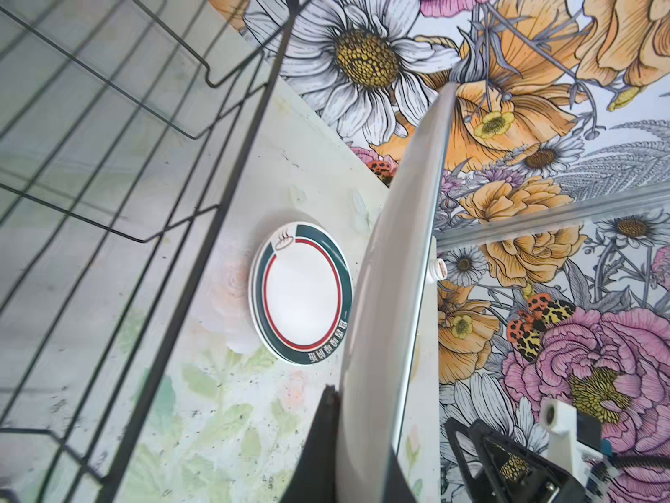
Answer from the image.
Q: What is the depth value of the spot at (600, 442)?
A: About 0.284 m.
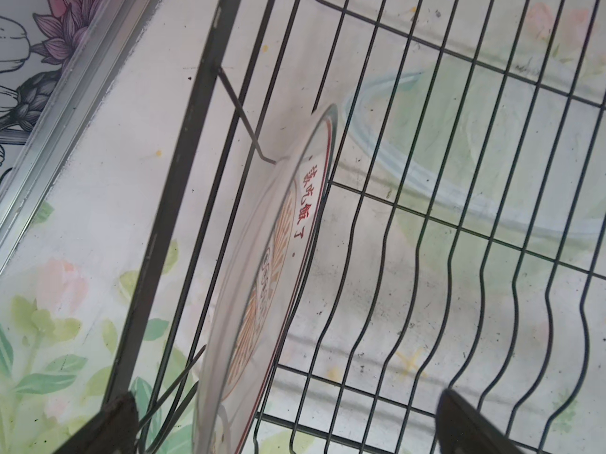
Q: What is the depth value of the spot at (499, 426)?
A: About 0.269 m.
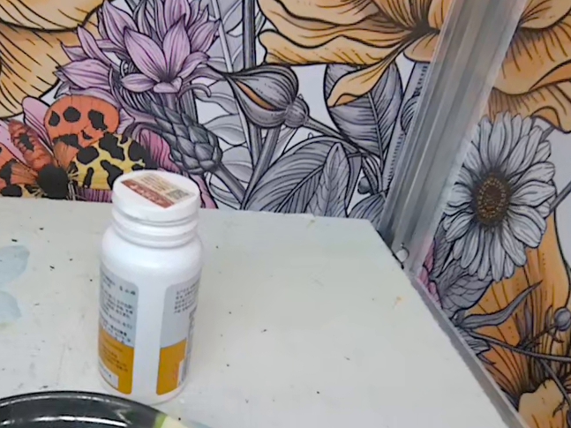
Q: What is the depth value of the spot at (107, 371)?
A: About 0.299 m.
